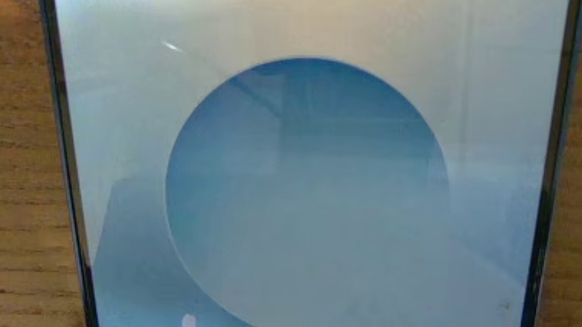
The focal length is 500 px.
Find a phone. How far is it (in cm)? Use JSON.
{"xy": [313, 83], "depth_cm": 7.1}
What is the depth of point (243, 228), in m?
0.08
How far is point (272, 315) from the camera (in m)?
0.08
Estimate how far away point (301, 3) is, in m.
0.07
